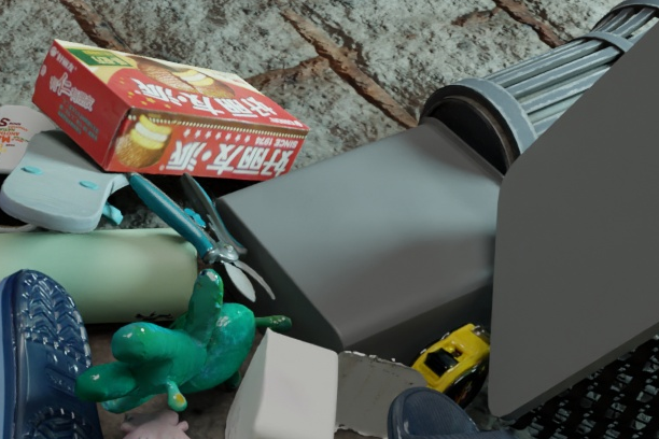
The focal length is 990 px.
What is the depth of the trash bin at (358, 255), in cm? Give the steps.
Edges: (255, 306), (496, 218)
True size across the line of sight ≈ 21.0 cm
Apparent size = √((496 - 255)² + (306 - 218)²) = 257 px
Distance = focal length × true size / apparent size = 990 × 21.0 / 257 = 80.9 cm
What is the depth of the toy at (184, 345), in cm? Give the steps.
Edges: (76, 391), (291, 323)
True size across the line of sight ≈ 15.7 cm
Apparent size = √((291 - 76)² + (391 - 323)²) = 225 px
Distance = focal length × true size / apparent size = 990 × 15.7 / 225 = 69.1 cm
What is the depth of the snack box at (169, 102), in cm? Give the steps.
Edges: (32, 94), (301, 149)
True size across the line of sight ≈ 24.1 cm
Apparent size = √((301 - 32)² + (149 - 94)²) = 275 px
Distance = focal length × true size / apparent size = 990 × 24.1 / 275 = 86.8 cm
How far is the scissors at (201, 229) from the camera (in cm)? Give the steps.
Edges: (136, 172), (254, 301)
True size across the line of sight ≈ 13.7 cm
Apparent size = √((254 - 136)² + (301 - 172)²) = 175 px
Distance = focal length × true size / apparent size = 990 × 13.7 / 175 = 77.5 cm
